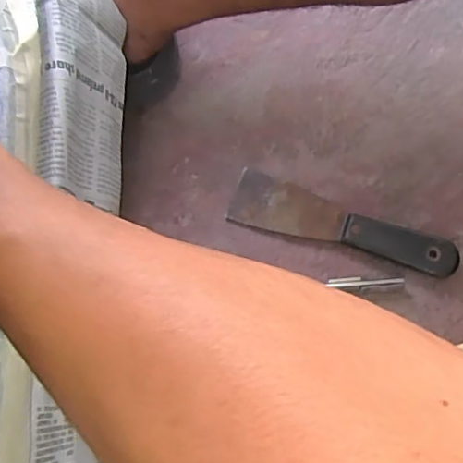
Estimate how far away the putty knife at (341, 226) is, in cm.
46.5
